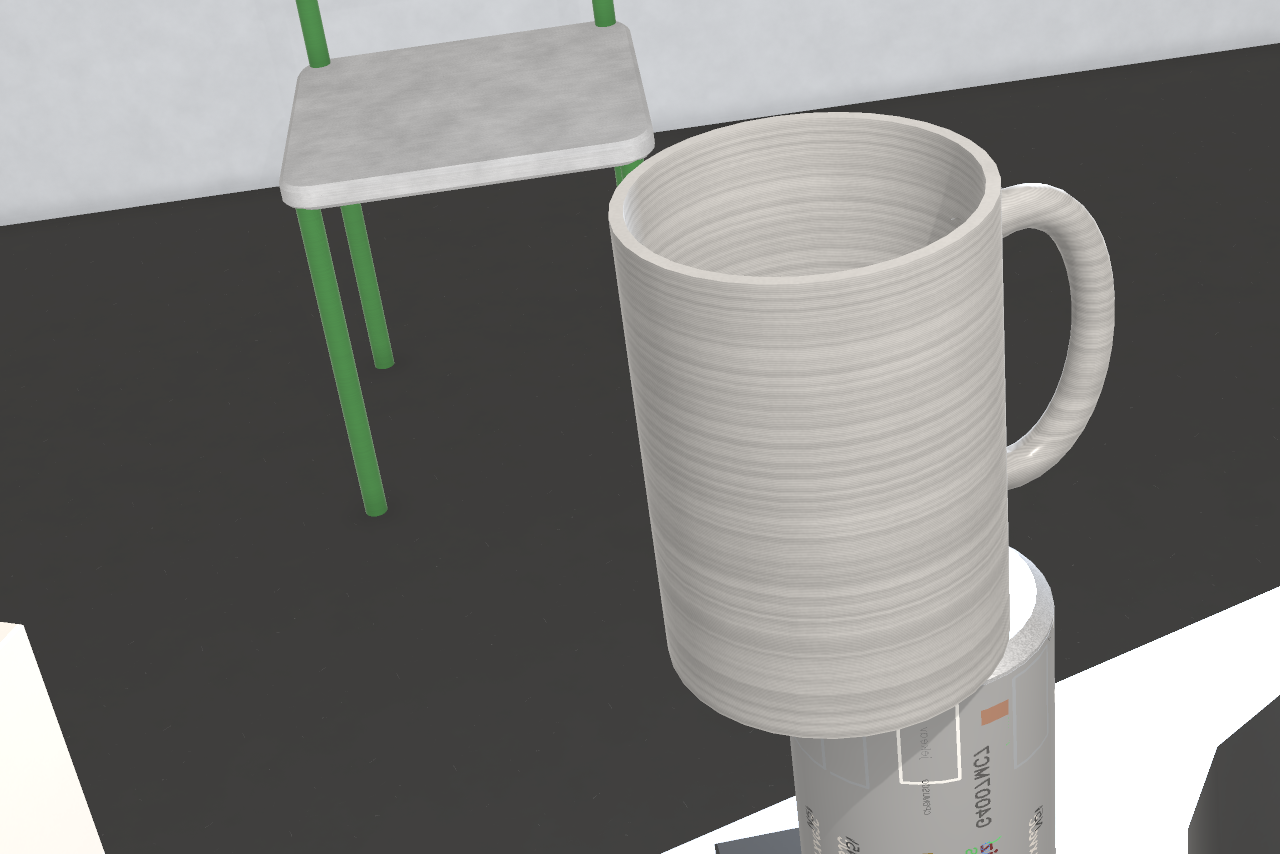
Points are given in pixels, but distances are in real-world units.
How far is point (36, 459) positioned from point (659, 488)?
242.4 centimetres

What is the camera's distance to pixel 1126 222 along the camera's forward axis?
9.553 ft

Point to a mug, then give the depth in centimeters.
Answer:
(838, 409), 38.2 centimeters

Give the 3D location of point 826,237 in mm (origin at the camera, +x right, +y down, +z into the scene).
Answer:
(43, -44, 448)

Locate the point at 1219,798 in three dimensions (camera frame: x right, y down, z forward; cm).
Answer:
(9.0, 5.7, 30.1)

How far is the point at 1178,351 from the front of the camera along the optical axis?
2.584m

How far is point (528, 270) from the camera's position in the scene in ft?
9.870

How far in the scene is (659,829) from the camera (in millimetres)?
1934

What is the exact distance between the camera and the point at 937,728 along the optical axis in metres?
0.448

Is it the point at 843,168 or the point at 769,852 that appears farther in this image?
the point at 769,852

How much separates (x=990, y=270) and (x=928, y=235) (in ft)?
0.151

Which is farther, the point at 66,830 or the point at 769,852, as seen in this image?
the point at 769,852

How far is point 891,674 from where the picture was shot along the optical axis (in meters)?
0.419

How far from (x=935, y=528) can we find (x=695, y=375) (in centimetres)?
6.1

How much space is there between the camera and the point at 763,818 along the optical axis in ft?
2.519

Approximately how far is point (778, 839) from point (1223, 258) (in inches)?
91.72

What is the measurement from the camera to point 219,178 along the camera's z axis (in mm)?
3379

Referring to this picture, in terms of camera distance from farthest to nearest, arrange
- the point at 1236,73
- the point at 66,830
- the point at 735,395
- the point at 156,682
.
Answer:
the point at 1236,73, the point at 156,682, the point at 66,830, the point at 735,395
